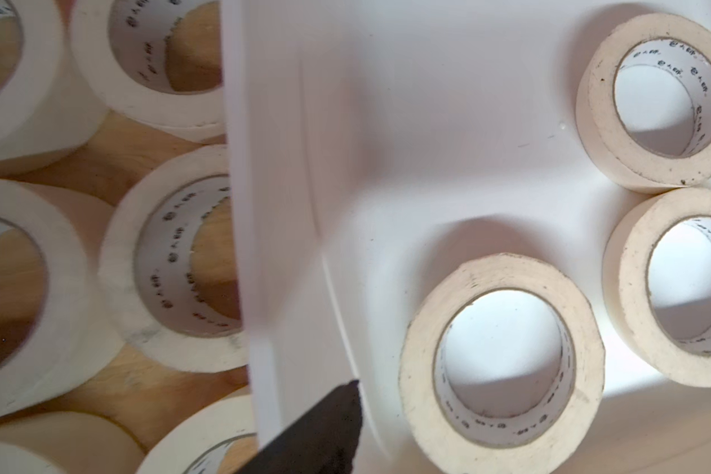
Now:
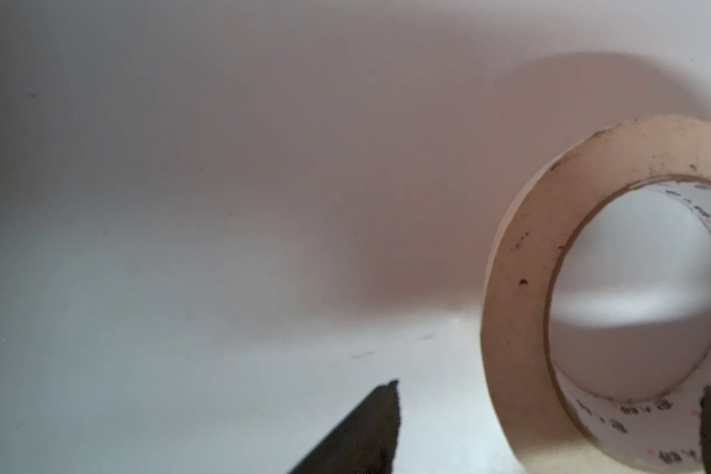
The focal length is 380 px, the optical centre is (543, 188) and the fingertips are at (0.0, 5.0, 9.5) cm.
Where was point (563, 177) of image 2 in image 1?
[613, 43]
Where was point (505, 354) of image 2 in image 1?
[596, 108]
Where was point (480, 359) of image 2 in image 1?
[578, 141]
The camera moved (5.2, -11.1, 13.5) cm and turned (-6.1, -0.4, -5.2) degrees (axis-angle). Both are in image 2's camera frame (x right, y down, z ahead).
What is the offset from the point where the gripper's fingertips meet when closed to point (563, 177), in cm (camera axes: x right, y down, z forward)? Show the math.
In image 1: (613, 43)
Lens distortion: small, but non-square pixels can throw off triangulation
Depth by eye: about 10.4 cm
Right of the camera = (x - centre x) * depth / focal length = (563 - 543) * 10.4 / 380 = 0.5 cm
Down from the camera = (y - centre y) * depth / focal length = (177 - 188) * 10.4 / 380 = -0.3 cm
From the fingertips = (right, down, depth) - fingertips = (0.5, -0.3, 10.4) - (0.0, 5.0, 9.5) = (0.5, -5.3, 0.9) cm
Would the fingertips close on that exact spot? no
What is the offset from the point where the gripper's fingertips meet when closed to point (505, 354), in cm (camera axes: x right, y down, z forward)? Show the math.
In image 1: (596, 108)
Lens distortion: small
With the camera's turn undone = (596, 108) rotated by (6.1, 0.4, 5.2) degrees = (609, 70)
Parallax in y = 70 - 354 = -284 px
Pixels from centre = 70 - 188 = -118 px
Depth = (focal length * move down - pixels from centre * move ahead) / parallax = (380 * (-11.1) - (-118) * 13.5) / (-284) = (-4218 - (-1593)) / (-284) = -2625 / (-284) = 9.2 cm
Right of the camera: about -0.9 cm
Down from the camera: about 3.8 cm
From the fingertips = (right, down, depth) - fingertips = (-0.9, 3.8, 9.2) - (0.0, 5.0, 9.5) = (-0.9, -1.2, -0.3) cm
Would the fingertips close on that exact spot? maybe
